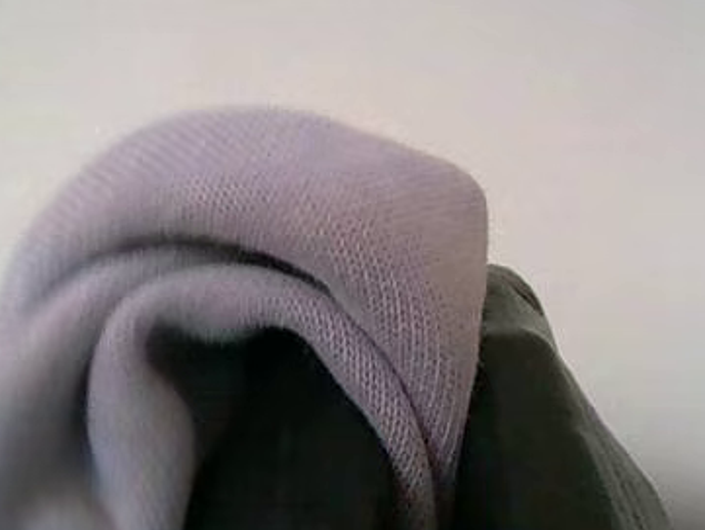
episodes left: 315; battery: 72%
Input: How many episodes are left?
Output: There are 315 episodes left.
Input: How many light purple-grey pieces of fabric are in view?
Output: There is one light purple-grey piece of fabric.
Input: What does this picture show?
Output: It shows a close-up of a folded, light purple-grey fabric with something dark behind and beneath it, against a plain pale background.
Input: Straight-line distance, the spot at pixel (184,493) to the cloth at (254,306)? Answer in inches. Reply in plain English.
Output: As the crow flies, the spot at pixel (184,493) to the cloth at (254,306) is 0.6 in.
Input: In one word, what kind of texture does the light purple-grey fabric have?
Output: Knitted
